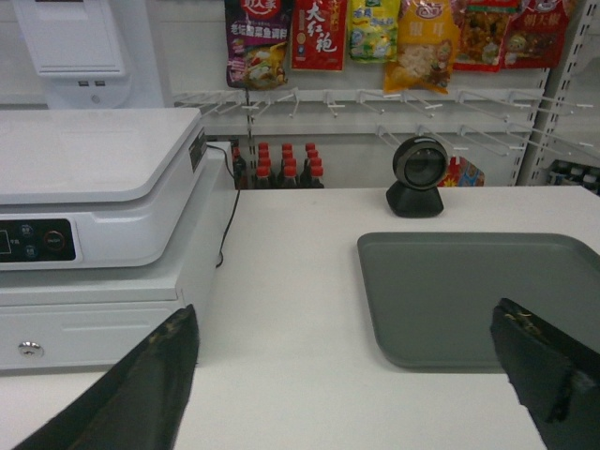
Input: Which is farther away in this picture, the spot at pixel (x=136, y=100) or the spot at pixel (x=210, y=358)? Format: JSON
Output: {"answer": "spot at pixel (x=136, y=100)"}
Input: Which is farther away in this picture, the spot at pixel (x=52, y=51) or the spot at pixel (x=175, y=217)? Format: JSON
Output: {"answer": "spot at pixel (x=52, y=51)"}
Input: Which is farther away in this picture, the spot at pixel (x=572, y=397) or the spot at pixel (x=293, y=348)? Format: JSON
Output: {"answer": "spot at pixel (x=293, y=348)"}
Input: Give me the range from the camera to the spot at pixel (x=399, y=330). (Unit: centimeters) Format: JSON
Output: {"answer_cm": 43.2}
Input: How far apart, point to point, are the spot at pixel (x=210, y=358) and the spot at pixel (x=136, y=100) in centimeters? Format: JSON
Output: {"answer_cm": 42.5}
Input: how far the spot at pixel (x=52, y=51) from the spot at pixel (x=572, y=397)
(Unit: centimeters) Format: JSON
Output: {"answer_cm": 67.2}
